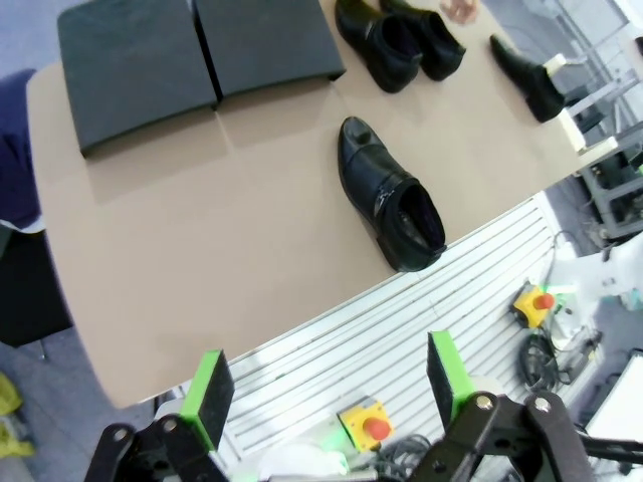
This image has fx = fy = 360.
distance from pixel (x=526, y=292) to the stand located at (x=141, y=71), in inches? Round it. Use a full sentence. The 3D distance between pixel (x=526, y=292) and the stand located at (x=141, y=71) comes to 36 in.
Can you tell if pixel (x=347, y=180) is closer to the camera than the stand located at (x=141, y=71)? no
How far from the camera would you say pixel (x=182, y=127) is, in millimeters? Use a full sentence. Pixel (x=182, y=127) has a depth from the camera of 524 mm.
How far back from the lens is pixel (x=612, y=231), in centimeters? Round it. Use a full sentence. Pixel (x=612, y=231) sits 202 cm from the camera.
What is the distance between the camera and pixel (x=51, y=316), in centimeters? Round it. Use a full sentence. In camera coordinates, pixel (x=51, y=316) has a depth of 81 cm.
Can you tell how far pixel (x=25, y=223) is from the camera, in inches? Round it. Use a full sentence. Pixel (x=25, y=223) sits 30 in from the camera.
